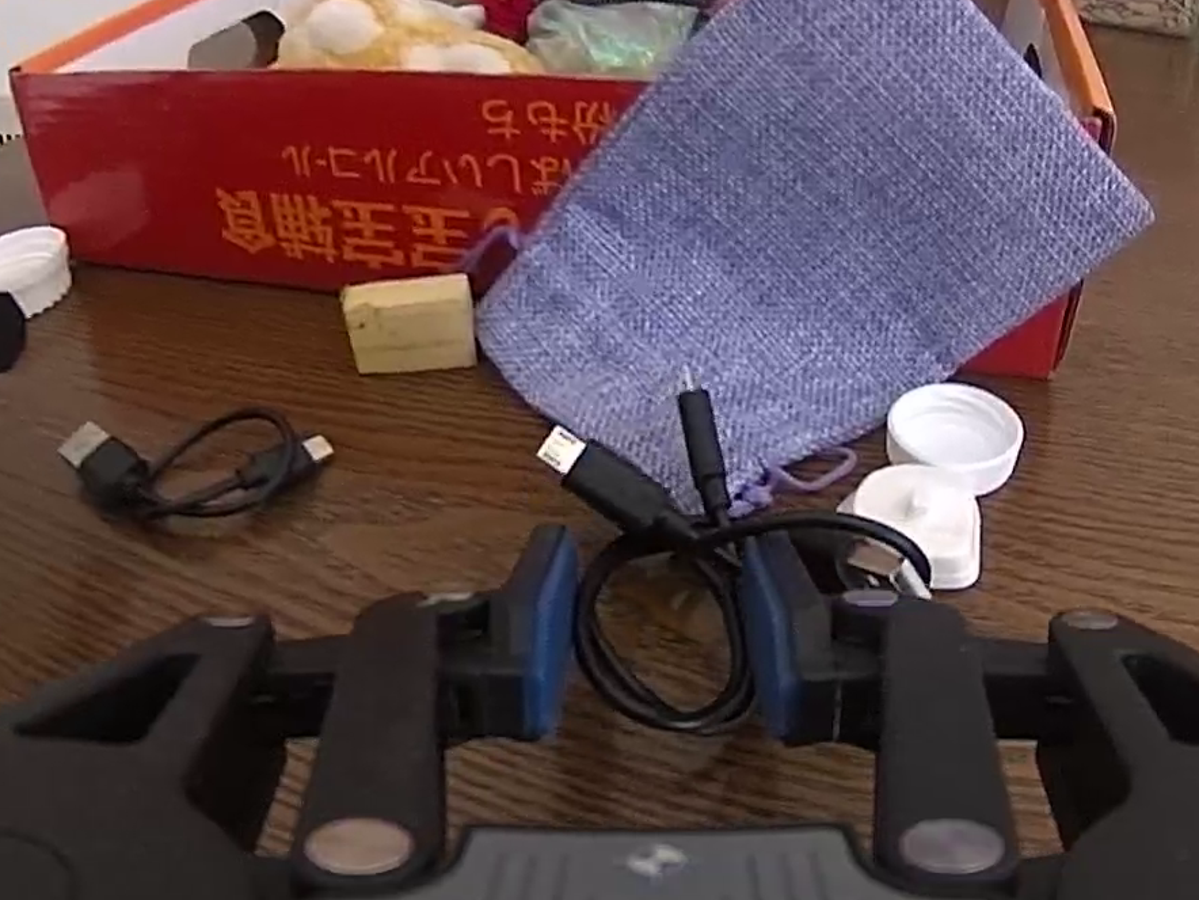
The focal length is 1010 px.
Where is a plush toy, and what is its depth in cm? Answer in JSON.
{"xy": [353, 26], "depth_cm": 31.9}
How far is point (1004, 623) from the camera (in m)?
0.181
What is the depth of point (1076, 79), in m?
0.243
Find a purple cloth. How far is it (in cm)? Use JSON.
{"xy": [849, 185], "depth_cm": 22.2}
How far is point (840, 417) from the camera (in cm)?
23.0
